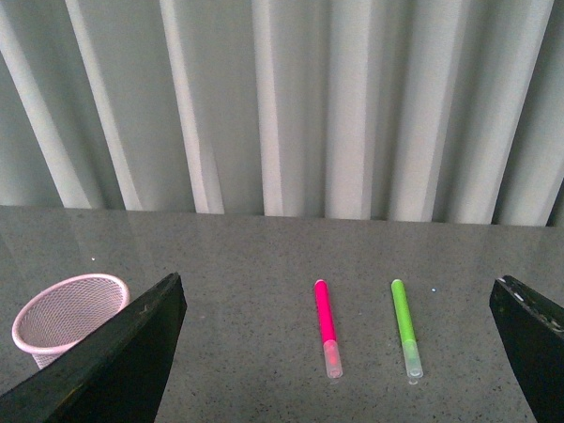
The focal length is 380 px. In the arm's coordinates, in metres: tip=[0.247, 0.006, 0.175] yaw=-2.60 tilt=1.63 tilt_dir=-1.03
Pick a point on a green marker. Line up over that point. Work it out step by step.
Green marker: at (403, 323)
Spot straight below the gripper: below the picture
Offset right in the picture ≈ 0.101 m
Offset up in the picture ≈ 0.237 m
Picture right, in the arm's axes = (cos(yaw), sin(yaw)) = (cos(-2.60), sin(-2.60)) = (-0.857, -0.516)
Picture up, in the arm's axes = (-sin(yaw), cos(yaw)) = (0.516, -0.857)
Move = offset right · picture right + offset up · picture up = 0.101 · (-0.857, -0.516) + 0.237 · (0.516, -0.857) = (0.036, -0.255) m
Goal = tip + move = (0.247, 0.006) + (0.036, -0.255) = (0.283, -0.249) m
Distance to move = √(0.036² + (-0.255)²) = 0.258 m
Lined up already (within 0.02 m)? 0.258 ≥ 0.02, so no
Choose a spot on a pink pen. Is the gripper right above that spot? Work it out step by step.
Pink pen: at (327, 323)
Spot straight below the gripper: below the picture
Offset right in the picture ≈ 0.015 m
Offset up in the picture ≈ 0.237 m
Picture right, in the arm's axes = (cos(yaw), sin(yaw)) = (cos(-2.60), sin(-2.60)) = (-0.857, -0.516)
Picture up, in the arm's axes = (-sin(yaw), cos(yaw)) = (0.516, -0.857)
Move = offset right · picture right + offset up · picture up = 0.015 · (-0.857, -0.516) + 0.237 · (0.516, -0.857) = (0.109, -0.211) m
Goal = tip + move = (0.247, 0.006) + (0.109, -0.211) = (0.356, -0.205) m
Distance to move = √(0.109² + (-0.211)²) = 0.237 m
Lined up (within 0.02 m)? 0.237 ≥ 0.02, so no
